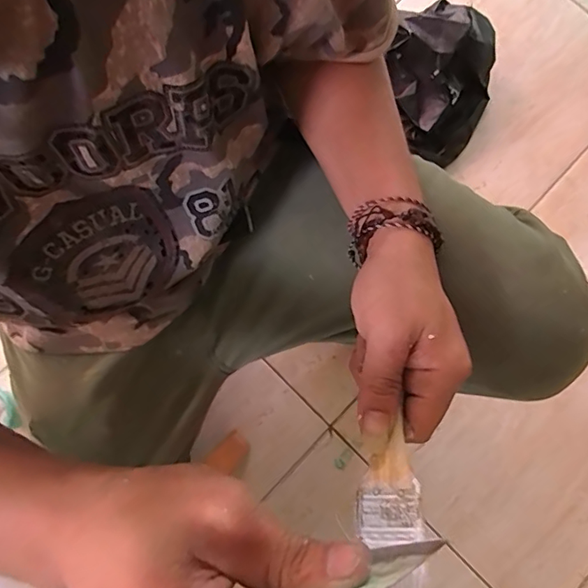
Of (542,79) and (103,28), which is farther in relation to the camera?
(542,79)

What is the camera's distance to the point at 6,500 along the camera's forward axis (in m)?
0.214

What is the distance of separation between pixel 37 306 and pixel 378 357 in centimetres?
21.9

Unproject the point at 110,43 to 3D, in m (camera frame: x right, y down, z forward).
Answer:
(-0.078, -0.108, 0.209)

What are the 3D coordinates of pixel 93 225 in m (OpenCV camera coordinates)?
(-0.123, -0.043, 0.311)

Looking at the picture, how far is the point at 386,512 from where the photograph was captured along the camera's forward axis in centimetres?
23.9

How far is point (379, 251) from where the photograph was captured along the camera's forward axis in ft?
0.886

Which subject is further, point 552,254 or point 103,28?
point 552,254

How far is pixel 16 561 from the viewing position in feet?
0.688

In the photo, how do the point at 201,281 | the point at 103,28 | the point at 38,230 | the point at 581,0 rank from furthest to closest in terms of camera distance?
the point at 581,0 > the point at 201,281 > the point at 38,230 > the point at 103,28

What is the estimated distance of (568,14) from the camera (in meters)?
0.770

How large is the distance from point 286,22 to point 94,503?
0.238 metres

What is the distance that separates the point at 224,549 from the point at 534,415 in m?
0.643

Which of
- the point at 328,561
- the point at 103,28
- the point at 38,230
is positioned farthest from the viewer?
the point at 38,230

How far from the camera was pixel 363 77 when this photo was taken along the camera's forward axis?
0.313 metres

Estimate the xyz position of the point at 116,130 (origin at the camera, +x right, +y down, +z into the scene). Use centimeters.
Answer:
(-8.9, -8.4, 25.2)

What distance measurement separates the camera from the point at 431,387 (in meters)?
0.250

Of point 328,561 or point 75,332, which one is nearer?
point 328,561

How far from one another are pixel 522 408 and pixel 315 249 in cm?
48.6

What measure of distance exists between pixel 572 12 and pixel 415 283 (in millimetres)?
818

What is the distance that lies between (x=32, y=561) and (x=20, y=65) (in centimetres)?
19.4

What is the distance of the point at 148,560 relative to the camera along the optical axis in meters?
0.164

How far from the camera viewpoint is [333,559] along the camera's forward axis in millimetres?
182
